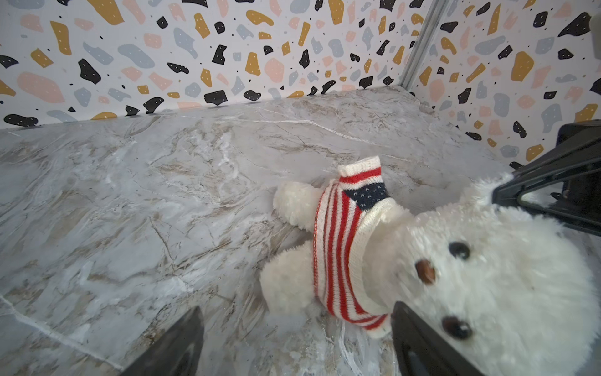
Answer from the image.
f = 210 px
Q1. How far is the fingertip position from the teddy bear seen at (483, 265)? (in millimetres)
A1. 123 mm

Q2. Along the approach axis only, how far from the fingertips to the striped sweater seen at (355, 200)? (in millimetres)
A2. 136 mm

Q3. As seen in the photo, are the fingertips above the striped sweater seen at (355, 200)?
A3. no

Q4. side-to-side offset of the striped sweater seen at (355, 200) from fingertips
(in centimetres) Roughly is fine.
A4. right: 6 cm

